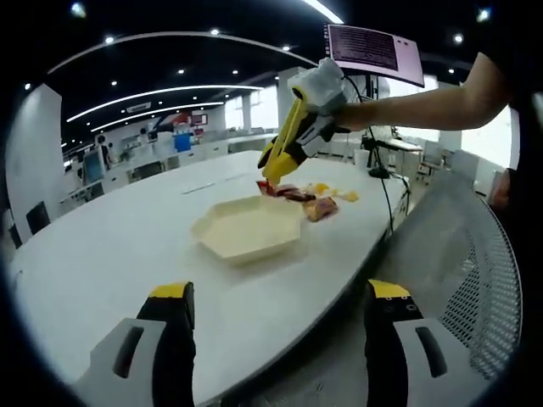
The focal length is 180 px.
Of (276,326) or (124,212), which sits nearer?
(276,326)

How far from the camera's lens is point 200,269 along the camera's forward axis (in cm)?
25.3

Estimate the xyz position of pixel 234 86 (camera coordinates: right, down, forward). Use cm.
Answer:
(-134.6, -366.4, 446.9)

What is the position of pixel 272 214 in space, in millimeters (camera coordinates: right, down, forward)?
(-13, 18, 399)

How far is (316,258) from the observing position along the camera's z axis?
0.272 metres

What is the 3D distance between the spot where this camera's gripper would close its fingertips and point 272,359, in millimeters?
105

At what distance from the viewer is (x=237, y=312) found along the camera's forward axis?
18.6cm

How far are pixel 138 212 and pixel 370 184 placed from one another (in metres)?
0.797

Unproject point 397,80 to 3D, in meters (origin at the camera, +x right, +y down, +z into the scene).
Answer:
(0.649, -0.688, 0.631)

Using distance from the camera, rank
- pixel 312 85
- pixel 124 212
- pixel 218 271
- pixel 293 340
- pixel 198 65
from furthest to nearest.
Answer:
pixel 198 65 > pixel 124 212 > pixel 218 271 > pixel 312 85 > pixel 293 340

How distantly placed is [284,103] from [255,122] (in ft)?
4.552

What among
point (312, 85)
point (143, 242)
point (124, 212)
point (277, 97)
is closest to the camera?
point (312, 85)

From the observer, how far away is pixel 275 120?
190.00 inches

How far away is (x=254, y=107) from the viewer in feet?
16.219

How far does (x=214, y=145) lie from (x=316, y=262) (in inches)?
106.55

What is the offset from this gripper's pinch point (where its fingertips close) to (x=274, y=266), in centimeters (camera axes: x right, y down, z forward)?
(-0.4, 4.1, 13.6)

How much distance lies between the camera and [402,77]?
0.601m

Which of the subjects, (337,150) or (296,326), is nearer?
(296,326)

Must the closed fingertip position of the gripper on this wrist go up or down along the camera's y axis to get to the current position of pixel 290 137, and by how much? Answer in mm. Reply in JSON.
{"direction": "up", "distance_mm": 151}

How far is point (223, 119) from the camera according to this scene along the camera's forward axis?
520.5 centimetres

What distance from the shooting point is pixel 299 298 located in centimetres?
20.4

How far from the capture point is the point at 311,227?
0.354 meters

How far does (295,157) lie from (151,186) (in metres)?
0.783

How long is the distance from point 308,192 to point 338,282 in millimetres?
314

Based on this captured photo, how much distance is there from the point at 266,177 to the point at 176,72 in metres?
4.756

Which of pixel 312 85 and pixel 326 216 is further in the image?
pixel 326 216

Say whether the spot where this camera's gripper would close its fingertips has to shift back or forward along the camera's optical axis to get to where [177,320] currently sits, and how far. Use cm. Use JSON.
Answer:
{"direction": "back", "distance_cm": 6.0}
